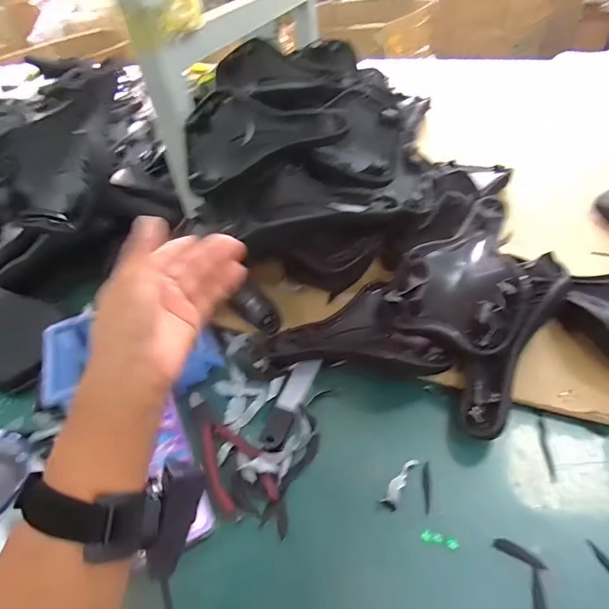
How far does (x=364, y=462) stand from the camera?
41.1 cm

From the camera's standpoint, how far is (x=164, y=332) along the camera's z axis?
28.2 centimetres

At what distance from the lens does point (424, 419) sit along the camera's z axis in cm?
43.3

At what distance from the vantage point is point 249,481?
1.330 ft

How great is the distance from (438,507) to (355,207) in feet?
1.077

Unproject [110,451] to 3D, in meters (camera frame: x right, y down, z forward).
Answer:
(-0.117, 0.088, 0.243)

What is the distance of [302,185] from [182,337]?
286 millimetres

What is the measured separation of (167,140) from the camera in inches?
22.32

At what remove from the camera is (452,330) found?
1.422 feet

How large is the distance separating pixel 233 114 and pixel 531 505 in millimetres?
548

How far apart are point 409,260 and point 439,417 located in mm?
174

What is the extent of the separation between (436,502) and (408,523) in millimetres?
34

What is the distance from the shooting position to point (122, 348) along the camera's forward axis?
0.250 meters

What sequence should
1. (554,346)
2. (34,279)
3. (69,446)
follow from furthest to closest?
(34,279)
(554,346)
(69,446)

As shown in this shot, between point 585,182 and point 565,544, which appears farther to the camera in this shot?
point 585,182

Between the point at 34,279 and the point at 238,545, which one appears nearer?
the point at 238,545

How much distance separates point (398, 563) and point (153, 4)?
2.083 ft

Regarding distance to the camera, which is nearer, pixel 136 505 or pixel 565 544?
pixel 136 505

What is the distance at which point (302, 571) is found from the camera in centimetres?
35.4

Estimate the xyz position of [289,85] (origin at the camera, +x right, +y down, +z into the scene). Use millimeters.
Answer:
(-21, -305, 563)

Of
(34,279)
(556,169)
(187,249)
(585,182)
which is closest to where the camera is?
(187,249)

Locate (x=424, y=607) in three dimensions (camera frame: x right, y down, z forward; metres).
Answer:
(0.099, 0.249, 0.333)

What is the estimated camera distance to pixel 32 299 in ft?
1.922
